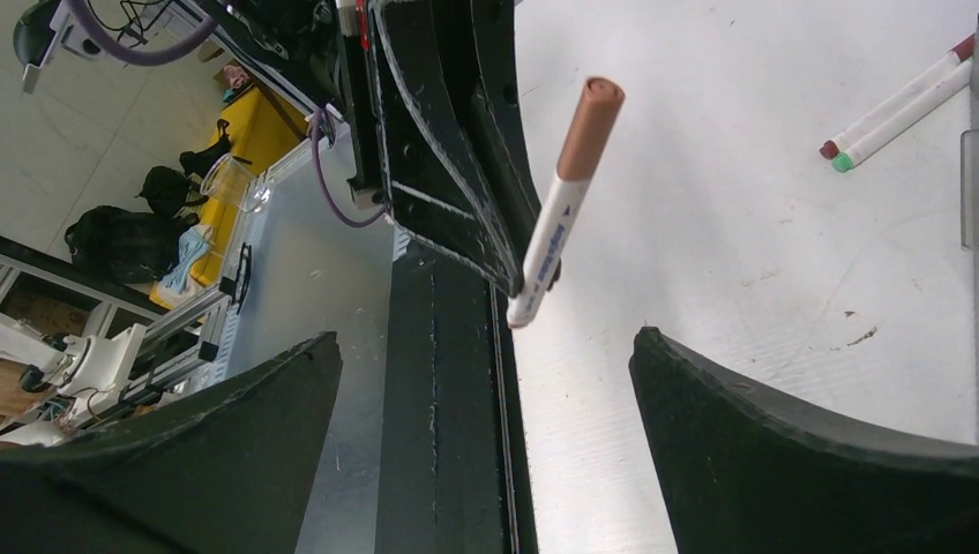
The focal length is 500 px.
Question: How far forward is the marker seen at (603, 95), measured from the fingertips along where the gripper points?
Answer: Around 4.3 centimetres to go.

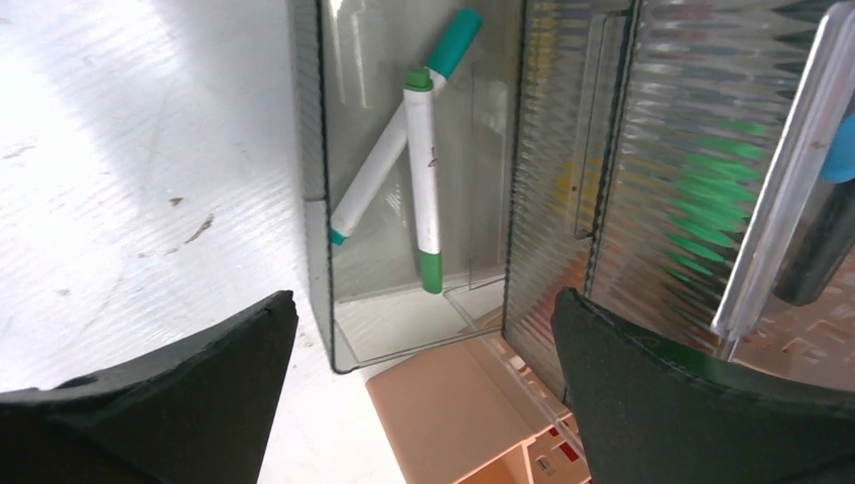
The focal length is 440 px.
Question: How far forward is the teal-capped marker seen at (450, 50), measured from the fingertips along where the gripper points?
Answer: Around 10.7 centimetres to go.

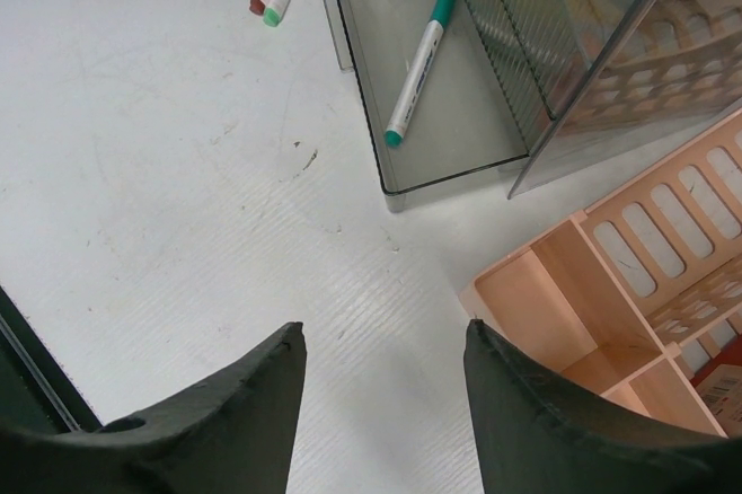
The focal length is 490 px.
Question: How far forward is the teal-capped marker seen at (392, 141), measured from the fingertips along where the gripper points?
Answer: Around 20.2 centimetres to go.

